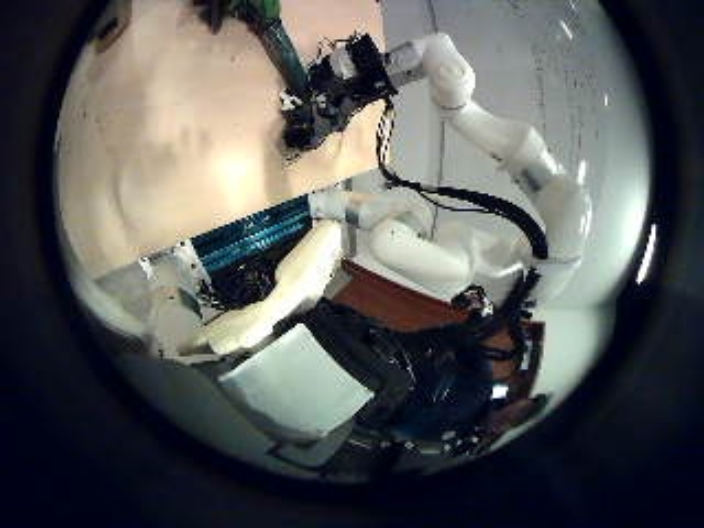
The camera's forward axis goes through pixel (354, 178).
- From where this photo was taken, how far away is pixel (419, 216)? I need it in centimetres. Format: JSON
- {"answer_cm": 34.1}
- Which of pixel (256, 157) or pixel (258, 243) is the shorter distance from the camera? Format: JSON
- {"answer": "pixel (256, 157)"}
- Could you tell me how far apart pixel (258, 243) and pixel (309, 75) really are? I need it in centimetres. Format: JSON
- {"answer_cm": 42.0}
- Out of pixel (293, 174) and pixel (269, 104), which one is the farther away? Format: JSON
- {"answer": "pixel (293, 174)"}
- What distance is pixel (309, 75) from the camera at? I need it in centimetres. Format: JSON
- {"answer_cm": 30.5}
- If I'm looking through this camera, how far away is pixel (368, 163)? I need it in centimetres. Format: JSON
- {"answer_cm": 63.7}
